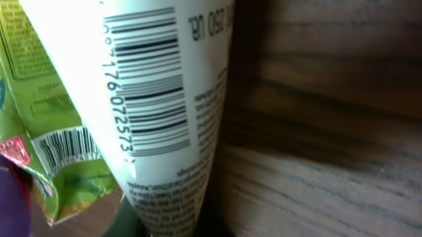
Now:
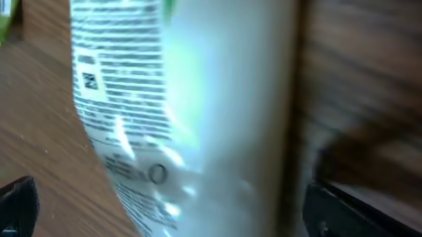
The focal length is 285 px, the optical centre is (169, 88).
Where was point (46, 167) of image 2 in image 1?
out of view
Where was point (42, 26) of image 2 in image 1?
hidden
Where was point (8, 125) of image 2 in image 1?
out of view
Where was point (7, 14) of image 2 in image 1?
hidden
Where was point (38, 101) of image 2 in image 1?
hidden
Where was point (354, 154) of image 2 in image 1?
out of view
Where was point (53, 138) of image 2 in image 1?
out of view
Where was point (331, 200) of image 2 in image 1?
on the gripper
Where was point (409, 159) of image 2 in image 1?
out of view
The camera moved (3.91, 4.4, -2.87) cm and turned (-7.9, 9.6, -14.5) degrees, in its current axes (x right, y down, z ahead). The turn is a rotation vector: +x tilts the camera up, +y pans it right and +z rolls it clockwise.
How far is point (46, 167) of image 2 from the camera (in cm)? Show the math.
Match in image 1: out of view, so can't triangulate
Depth: about 22.9 cm
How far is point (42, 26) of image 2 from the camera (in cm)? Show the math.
Match in image 1: hidden, so can't triangulate
Depth: about 16.2 cm
